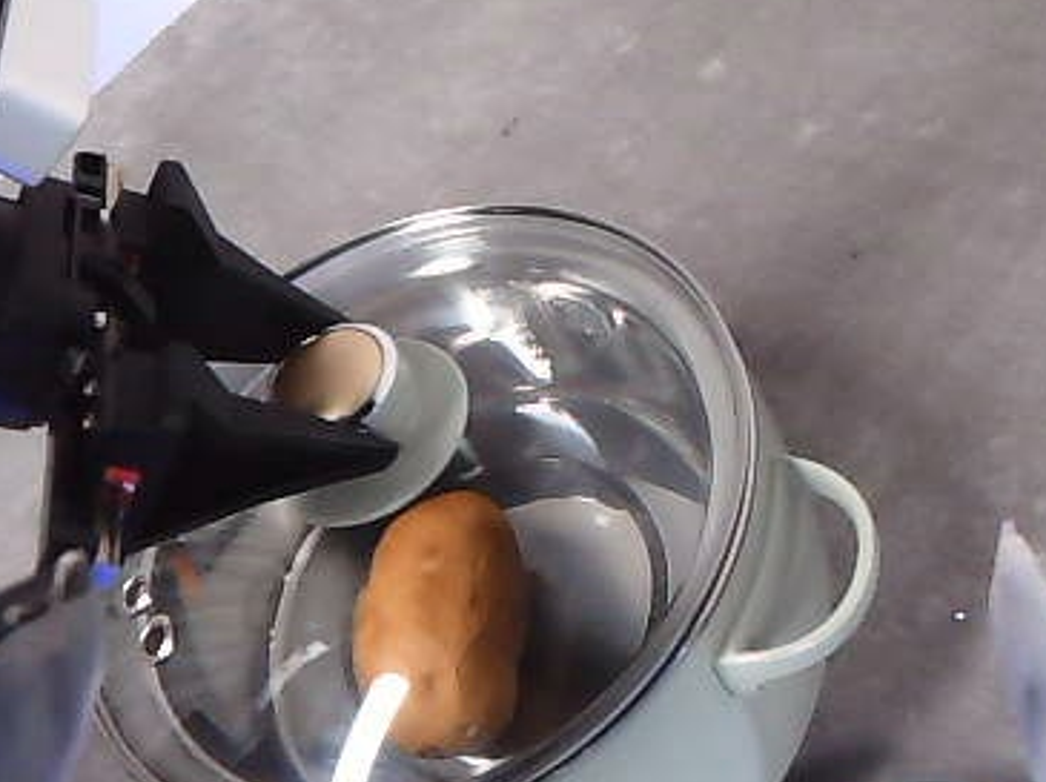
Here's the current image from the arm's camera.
In a left-right flipped copy of this picture, which side would the potato be on relative to the lid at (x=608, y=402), left or right?
right

If the picture were rotated 90 degrees to the right, would the lid sit below or above the potato?
below

